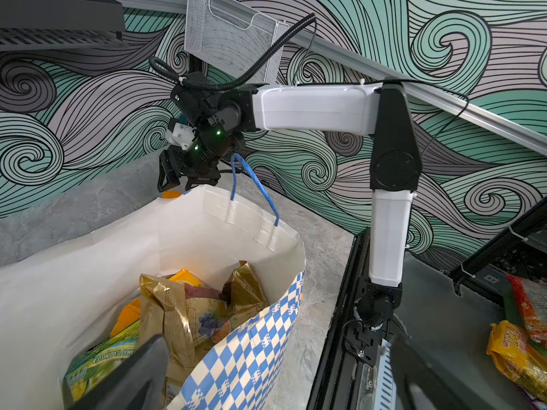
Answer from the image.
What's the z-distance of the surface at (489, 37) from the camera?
Around 455 millimetres.
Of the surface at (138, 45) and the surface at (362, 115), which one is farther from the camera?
The surface at (138, 45).
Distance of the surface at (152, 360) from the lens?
That's 81 millimetres.
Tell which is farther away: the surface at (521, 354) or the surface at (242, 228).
Farther: the surface at (521, 354)
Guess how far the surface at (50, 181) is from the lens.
Roughly 568 millimetres.
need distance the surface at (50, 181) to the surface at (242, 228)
roughly 548 millimetres
